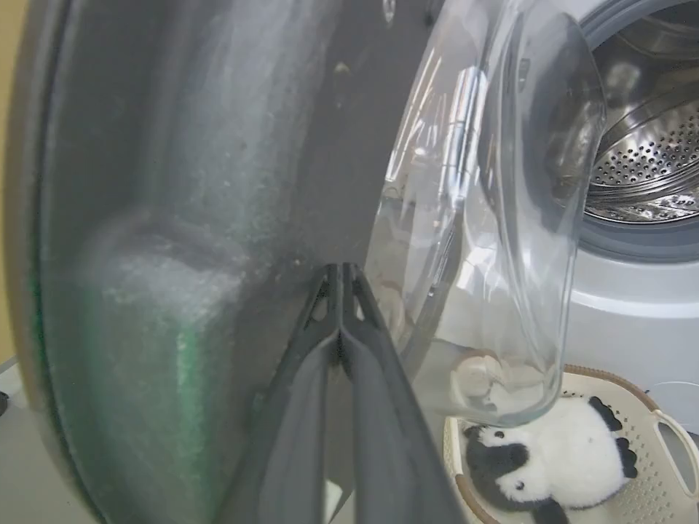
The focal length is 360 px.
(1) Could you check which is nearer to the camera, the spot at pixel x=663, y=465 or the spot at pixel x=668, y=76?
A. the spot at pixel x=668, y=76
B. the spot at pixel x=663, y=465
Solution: B. the spot at pixel x=663, y=465
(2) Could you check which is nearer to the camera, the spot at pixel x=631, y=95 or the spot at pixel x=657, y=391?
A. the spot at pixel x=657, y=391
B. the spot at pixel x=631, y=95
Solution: A. the spot at pixel x=657, y=391
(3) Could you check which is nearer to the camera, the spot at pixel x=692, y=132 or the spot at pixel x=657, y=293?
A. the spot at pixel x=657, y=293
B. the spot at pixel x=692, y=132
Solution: A. the spot at pixel x=657, y=293
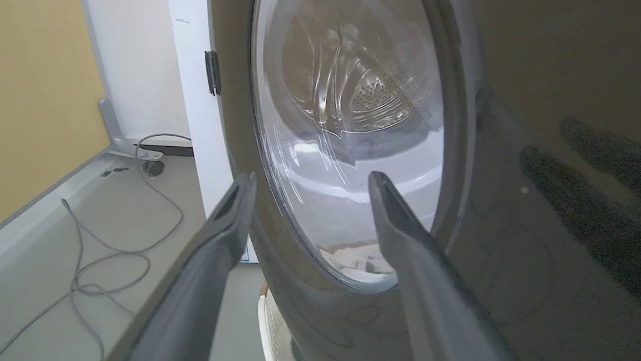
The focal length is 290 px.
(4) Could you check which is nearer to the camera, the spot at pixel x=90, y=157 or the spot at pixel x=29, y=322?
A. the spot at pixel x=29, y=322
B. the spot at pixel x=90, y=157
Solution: A. the spot at pixel x=29, y=322
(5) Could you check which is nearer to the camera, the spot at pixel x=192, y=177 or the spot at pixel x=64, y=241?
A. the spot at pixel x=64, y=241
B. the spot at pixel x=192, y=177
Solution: A. the spot at pixel x=64, y=241
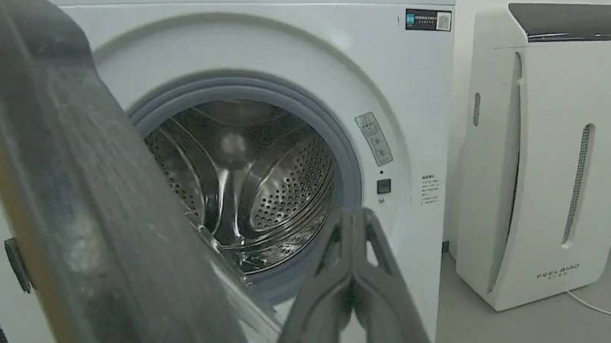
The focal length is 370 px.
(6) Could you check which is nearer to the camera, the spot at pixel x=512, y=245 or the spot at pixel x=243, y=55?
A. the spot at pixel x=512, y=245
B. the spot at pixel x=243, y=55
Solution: B. the spot at pixel x=243, y=55
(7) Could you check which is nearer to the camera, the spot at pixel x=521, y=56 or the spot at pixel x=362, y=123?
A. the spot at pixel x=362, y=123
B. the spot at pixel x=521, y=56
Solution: A. the spot at pixel x=362, y=123
